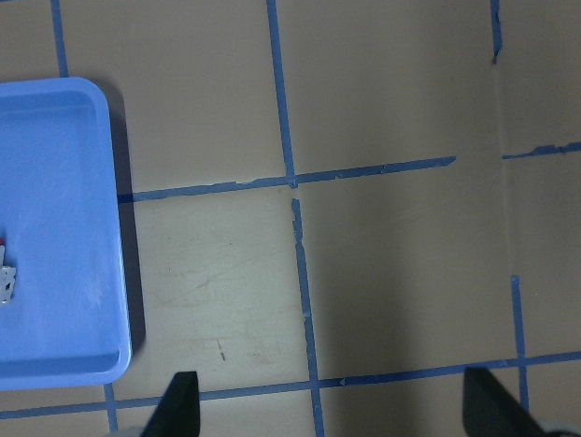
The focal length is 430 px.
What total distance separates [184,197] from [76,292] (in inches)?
6.56

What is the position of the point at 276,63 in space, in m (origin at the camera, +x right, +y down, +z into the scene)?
(-0.015, -0.173, 0.482)

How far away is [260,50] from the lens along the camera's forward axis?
48.1cm

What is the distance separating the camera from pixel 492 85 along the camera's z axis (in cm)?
47.7

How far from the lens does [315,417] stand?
505 mm

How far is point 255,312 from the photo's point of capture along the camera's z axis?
500mm

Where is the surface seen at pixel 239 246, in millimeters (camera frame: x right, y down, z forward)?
(-58, 32, 495)

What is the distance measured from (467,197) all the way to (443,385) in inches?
8.60

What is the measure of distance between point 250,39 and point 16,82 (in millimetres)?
258

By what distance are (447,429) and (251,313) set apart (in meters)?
0.268

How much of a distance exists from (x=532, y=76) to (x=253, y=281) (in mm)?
388

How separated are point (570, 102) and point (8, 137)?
0.632 meters

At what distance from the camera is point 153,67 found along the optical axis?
486mm

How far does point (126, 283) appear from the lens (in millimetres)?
501

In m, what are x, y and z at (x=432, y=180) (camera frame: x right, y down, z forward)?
(0.161, -0.043, 0.485)

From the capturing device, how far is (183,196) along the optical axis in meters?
0.494

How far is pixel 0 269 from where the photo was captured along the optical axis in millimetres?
483

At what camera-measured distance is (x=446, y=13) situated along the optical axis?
0.474 metres
